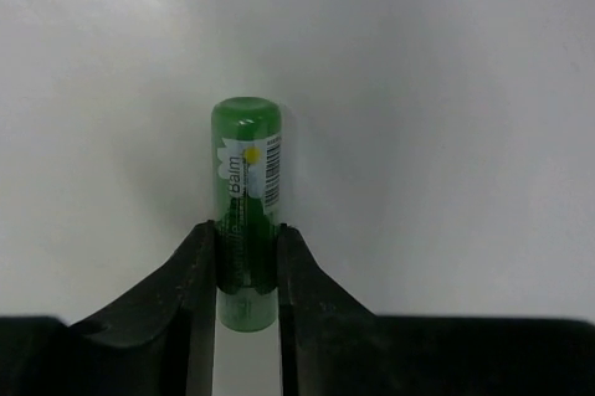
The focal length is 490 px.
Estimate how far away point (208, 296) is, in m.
0.12
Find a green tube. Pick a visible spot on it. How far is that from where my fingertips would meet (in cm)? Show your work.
Where the fingertips would meet: pixel (251, 237), depth ≈ 14.9 cm
Green tube: pixel (246, 123), depth ≈ 12.0 cm
Ahead = object depth − fingertip depth = 12.0 − 14.9 = -2.9 cm
Right of the fingertips ≈ 0.0 cm
Down from the fingertips ≈ -3.2 cm
Straight-line distance = √(ahead² + right² + down²) = √((-2.9)² + 0.0² + (-3.2)²) = 4.3 cm
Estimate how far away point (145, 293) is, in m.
0.09
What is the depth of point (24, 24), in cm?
13.1
